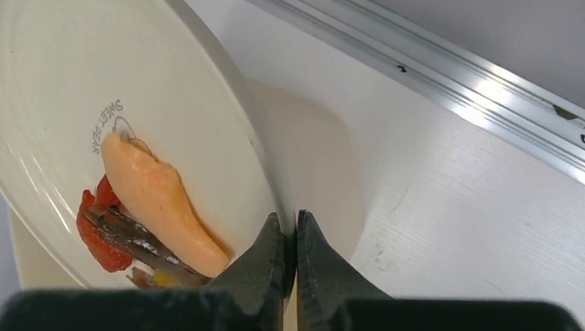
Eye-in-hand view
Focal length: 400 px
> From the camera, how far is the spot at pixel <509, 260>? A rough figure will do.
The spot at pixel <509, 260> is at a depth of 41 cm.
> I want to know how far the spot at pixel <171, 148> is from the camera. A rough figure will do.
The spot at pixel <171, 148> sits 16 cm from the camera.
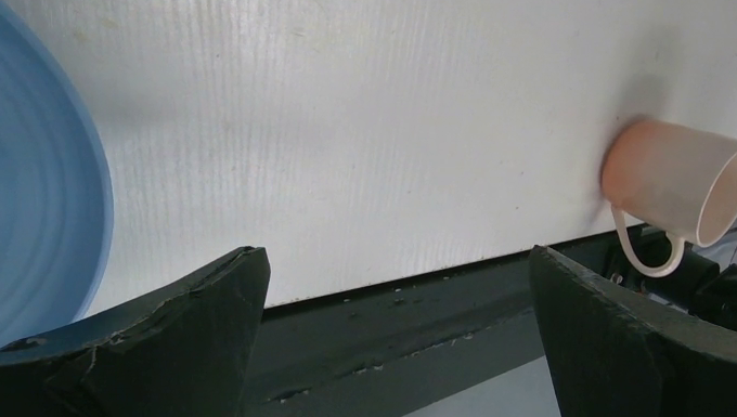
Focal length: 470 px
> From the camera, how far is the spot at pixel <348, 140>? A rough figure will do.
The spot at pixel <348, 140> is at a depth of 25 cm.
> I want to know how far the spot at pixel <115, 315> is from the camera. A rough figure will do.
The spot at pixel <115, 315> sits 9 cm from the camera.
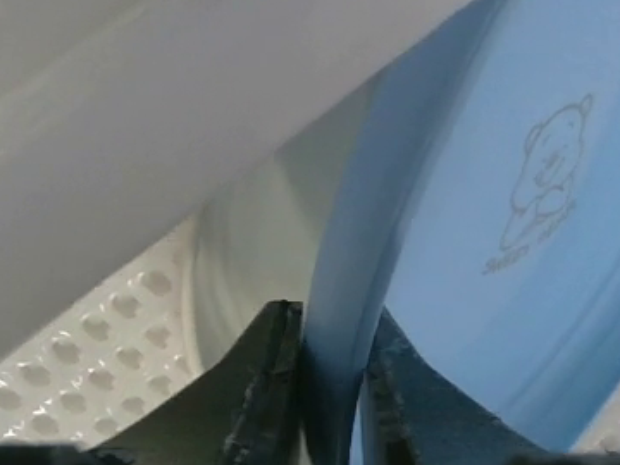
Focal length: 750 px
> From the camera, how far is the spot at pixel <319, 309>? A rough figure will do.
The spot at pixel <319, 309> is at a depth of 12 cm.
> I want to know how far the spot at pixel <114, 417> is from the camera. A rough figure will do.
The spot at pixel <114, 417> sits 22 cm from the camera.
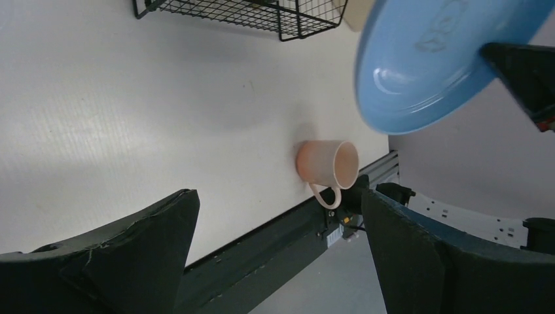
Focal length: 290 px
> From the camera, how far is the spot at pixel <470, 263>? A rough figure will do.
The spot at pixel <470, 263> is at a depth of 6 cm.
> I want to know how far the spot at pixel <516, 194> is from the camera. A rough figure will do.
The spot at pixel <516, 194> sits 74 cm from the camera.
